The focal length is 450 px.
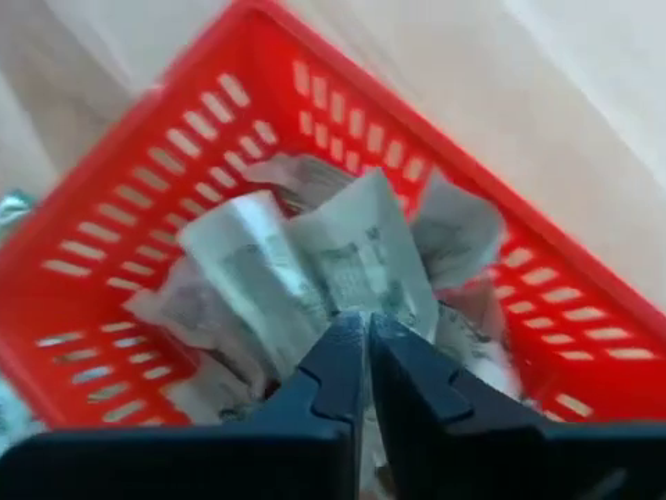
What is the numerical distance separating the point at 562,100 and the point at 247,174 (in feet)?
0.378

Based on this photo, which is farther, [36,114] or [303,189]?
[36,114]

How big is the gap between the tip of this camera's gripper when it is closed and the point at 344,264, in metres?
0.018

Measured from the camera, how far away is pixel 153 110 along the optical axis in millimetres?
118

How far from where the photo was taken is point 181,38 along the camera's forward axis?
0.183m

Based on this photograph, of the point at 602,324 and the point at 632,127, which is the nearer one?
the point at 602,324

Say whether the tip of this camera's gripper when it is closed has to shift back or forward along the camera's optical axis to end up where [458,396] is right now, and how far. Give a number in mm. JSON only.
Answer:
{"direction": "back", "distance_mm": 43}

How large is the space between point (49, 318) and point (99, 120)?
0.095 m

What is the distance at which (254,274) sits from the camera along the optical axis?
0.389 feet

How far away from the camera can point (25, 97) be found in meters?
0.187

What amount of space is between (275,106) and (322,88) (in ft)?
0.071

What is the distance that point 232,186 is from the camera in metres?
0.151

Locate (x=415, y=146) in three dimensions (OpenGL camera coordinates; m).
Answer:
(0.021, 0.026, -0.115)

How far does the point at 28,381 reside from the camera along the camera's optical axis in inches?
4.14

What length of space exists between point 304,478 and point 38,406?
0.096 m

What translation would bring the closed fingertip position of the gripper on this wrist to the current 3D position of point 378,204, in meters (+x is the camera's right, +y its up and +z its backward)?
(0.002, 0.030, -0.005)

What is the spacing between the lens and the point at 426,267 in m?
0.120

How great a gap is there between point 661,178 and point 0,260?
205mm

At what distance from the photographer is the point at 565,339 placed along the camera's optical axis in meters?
0.128

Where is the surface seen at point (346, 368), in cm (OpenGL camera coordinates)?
(0.2, -2.0, -7.5)

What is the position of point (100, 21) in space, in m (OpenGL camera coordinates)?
(-0.099, 0.097, -0.189)

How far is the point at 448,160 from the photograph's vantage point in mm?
110

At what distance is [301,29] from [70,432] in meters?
0.111

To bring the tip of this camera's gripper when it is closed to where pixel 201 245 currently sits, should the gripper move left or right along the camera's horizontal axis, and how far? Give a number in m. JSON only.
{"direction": "left", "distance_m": 0.043}

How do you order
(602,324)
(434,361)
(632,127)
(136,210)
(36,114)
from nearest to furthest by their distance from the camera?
(434,361), (602,324), (136,210), (632,127), (36,114)

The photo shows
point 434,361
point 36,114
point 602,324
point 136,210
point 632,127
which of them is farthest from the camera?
point 36,114

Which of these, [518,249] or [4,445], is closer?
[518,249]
